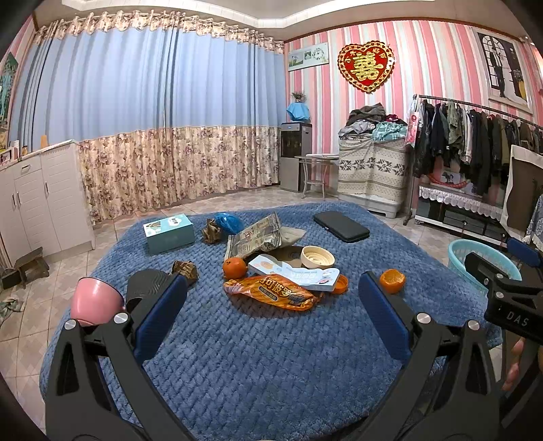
Input: Compute the depth of the spot at pixel <166, 69> in camera coordinates. Tell me briefly.
Output: The estimated depth of the spot at pixel <166, 69> from the camera is 1.77m.
Input: Compute the depth of the spot at pixel <367, 64> in camera coordinates. Tell me briefly.
Output: The estimated depth of the spot at pixel <367, 64> from the camera is 2.01m.
Input: Compute the depth of the spot at pixel <221, 186> in camera coordinates. Tell me briefly.
Output: The estimated depth of the spot at pixel <221, 186> from the camera is 2.80m.
Input: Compute the depth of the spot at pixel <331, 152> in camera coordinates. Tell me briefly.
Output: The estimated depth of the spot at pixel <331, 152> from the camera is 2.84m.
Input: Compute the depth of the spot at pixel <169, 237> in camera coordinates. Tell me briefly.
Output: The estimated depth of the spot at pixel <169, 237> from the camera is 0.41m.
Input: Compute the depth of the spot at pixel <345, 226> in camera coordinates. Tell me briefly.
Output: The estimated depth of the spot at pixel <345, 226> from the camera is 0.49m.
Input: please estimate depth for the spot at pixel <288, 216>
Tell me briefly.
Output: Looking through the camera, the spot at pixel <288, 216> is about 0.58m away.
